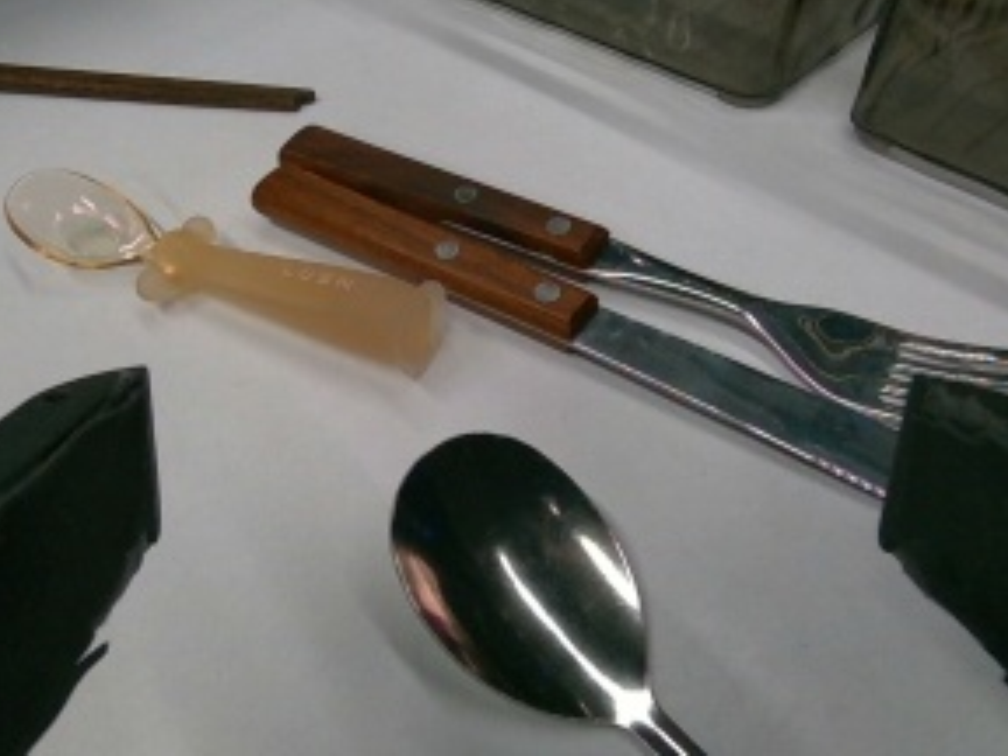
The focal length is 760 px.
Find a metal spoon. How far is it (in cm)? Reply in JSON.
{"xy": [523, 586], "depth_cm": 12.1}
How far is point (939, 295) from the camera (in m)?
0.16
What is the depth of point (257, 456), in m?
0.16
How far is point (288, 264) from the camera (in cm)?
17.9
